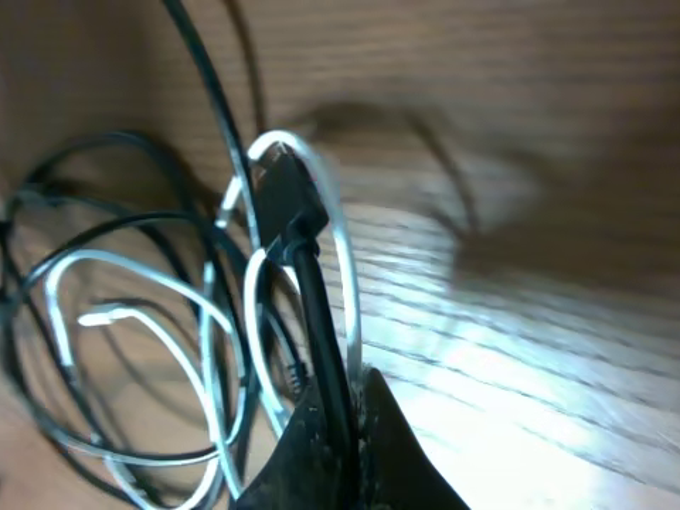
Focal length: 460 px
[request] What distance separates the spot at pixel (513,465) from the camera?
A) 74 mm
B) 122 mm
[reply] B
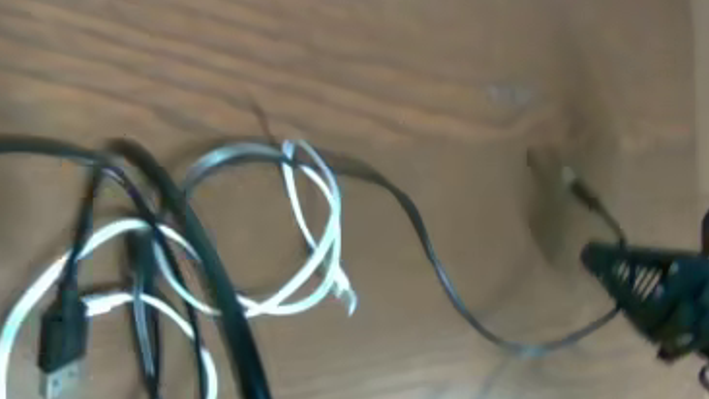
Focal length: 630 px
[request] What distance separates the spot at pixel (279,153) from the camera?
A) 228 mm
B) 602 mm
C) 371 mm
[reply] C
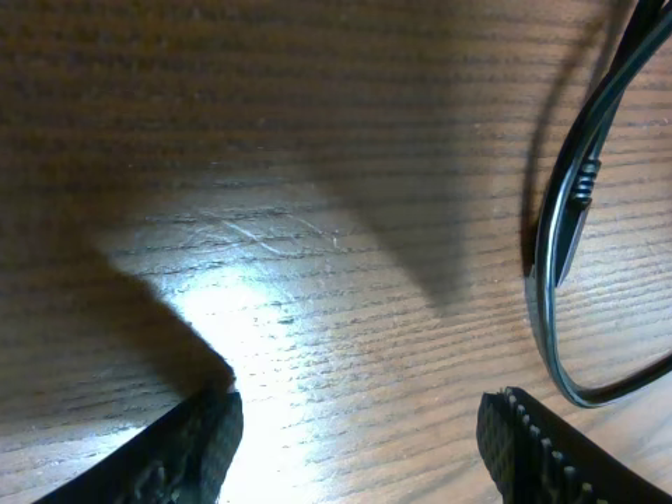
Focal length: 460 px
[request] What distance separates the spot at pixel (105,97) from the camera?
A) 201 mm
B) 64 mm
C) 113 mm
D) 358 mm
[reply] B
